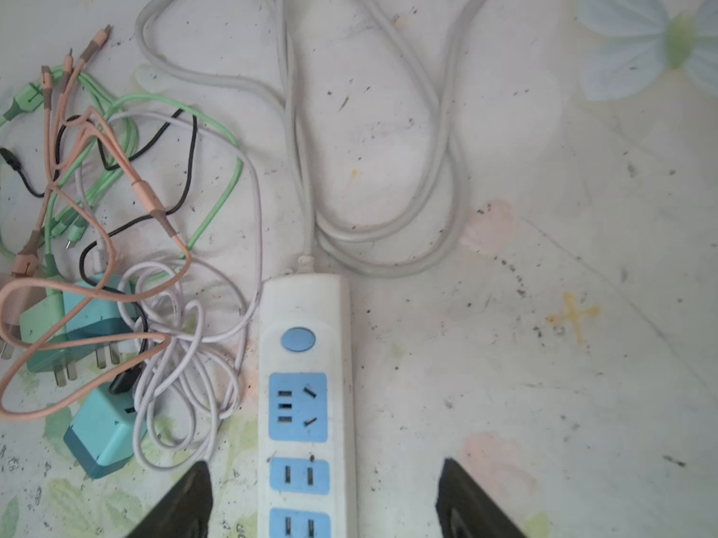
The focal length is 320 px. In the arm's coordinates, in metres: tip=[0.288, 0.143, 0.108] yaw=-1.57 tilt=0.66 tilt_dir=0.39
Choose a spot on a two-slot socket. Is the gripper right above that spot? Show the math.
Two-slot socket: at (299, 475)
Where the gripper would land: (369, 407)
Offset right in the image ≈ -0.034 m
Offset up in the image ≈ -0.028 m
Image right, in the arm's axes = (cos(yaw), sin(yaw)) = (cos(-1.57), sin(-1.57)) = (0.001, -1.000)
Image up, in the arm's axes = (-sin(yaw), cos(yaw)) = (1.000, 0.001)
Move = offset right × image right + offset up × image up = -0.034 × (0.001, -1.000) + (-0.028) × (1.000, 0.001) = (-0.028, 0.034) m
New position = tip + move = (0.288, 0.143) + (-0.028, 0.034) = (0.260, 0.177) m
Length of the move = √((-0.028)² + 0.034²) = 0.044 m
Lined up (within 0.02 m)? 0.044 ≥ 0.02, so no
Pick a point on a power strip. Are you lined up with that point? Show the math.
Power strip: at (305, 310)
Where the gripper would land: (369, 407)
Offset right in the image ≈ -0.031 m
Offset up in the image ≈ 0.054 m
Image right, in the arm's axes = (cos(yaw), sin(yaw)) = (cos(-1.57), sin(-1.57)) = (0.001, -1.000)
Image up, in the arm's axes = (-sin(yaw), cos(yaw)) = (1.000, 0.001)
Move = offset right × image right + offset up × image up = -0.031 × (0.001, -1.000) + 0.054 × (1.000, 0.001) = (0.054, 0.031) m
New position = tip + move = (0.288, 0.143) + (0.054, 0.031) = (0.342, 0.174) m
Length of the move = √(0.054² + 0.031²) = 0.062 m
Lined up (within 0.02 m)? 0.062 ≥ 0.02, so no
